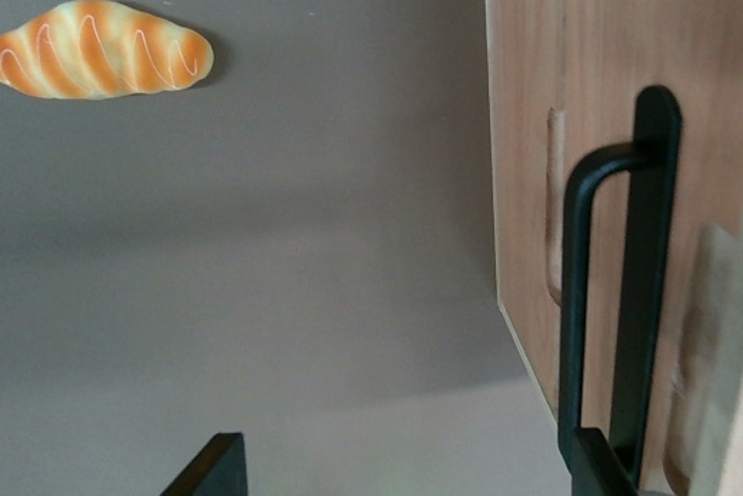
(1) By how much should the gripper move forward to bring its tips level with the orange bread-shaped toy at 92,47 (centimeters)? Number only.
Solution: 21.7
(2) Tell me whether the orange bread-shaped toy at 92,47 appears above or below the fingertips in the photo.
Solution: Above
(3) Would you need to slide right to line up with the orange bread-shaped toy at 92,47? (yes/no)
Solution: No
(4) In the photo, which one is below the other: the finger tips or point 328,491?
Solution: Point 328,491
